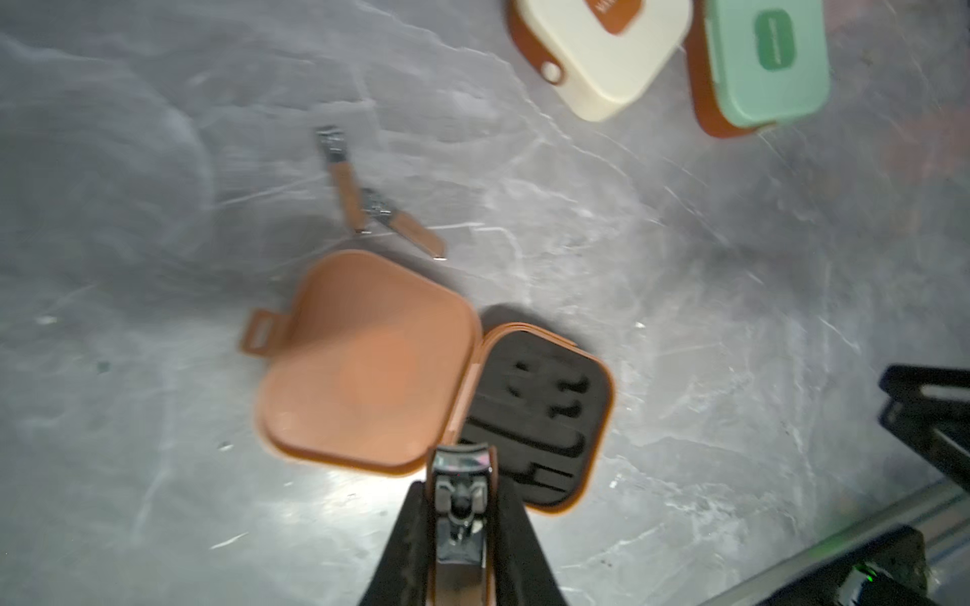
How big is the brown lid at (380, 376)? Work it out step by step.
Actual size ~ 12.6 cm
Opposite edges: (252, 320), (452, 407)
Size in pixels = sqrt((452 - 252)**2 + (407 - 320)**2) = 218 px
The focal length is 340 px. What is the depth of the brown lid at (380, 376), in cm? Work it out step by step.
Distance from the camera = focal length * actual size / size in pixels = 340 * 12.6 / 218 = 19.7 cm
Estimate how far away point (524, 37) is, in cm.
22.2
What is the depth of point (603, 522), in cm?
25.6
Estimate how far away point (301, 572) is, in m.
0.204
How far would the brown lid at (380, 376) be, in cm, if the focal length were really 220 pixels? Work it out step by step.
Distance from the camera = focal length * actual size / size in pixels = 220 * 12.6 / 218 = 12.7 cm
